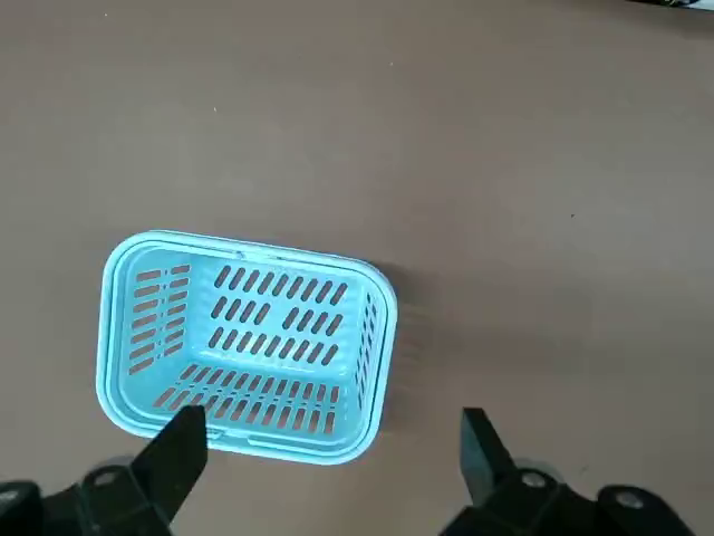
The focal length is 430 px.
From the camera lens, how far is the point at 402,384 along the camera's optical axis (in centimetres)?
65.8

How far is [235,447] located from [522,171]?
522mm

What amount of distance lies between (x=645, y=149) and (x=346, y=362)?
52.8cm

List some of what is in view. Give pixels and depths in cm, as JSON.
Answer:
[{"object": "blue basket", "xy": [245, 346], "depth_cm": 65.6}]

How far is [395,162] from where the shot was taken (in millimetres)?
619

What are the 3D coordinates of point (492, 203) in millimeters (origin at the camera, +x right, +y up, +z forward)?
(192, 101, 622)

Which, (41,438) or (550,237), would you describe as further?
(41,438)

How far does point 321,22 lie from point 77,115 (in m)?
0.38

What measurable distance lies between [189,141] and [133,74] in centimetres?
12.2

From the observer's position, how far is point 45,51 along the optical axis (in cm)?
61.2

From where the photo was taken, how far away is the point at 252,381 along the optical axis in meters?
0.62

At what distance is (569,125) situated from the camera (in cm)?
60.6

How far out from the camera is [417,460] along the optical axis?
0.67 metres

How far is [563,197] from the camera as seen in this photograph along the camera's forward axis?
61.9 centimetres

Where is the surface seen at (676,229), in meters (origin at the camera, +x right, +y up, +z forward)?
(0.459, 0.065, 0.620)

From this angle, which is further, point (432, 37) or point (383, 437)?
point (383, 437)

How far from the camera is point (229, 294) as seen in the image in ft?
2.12

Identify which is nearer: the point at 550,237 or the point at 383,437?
the point at 550,237
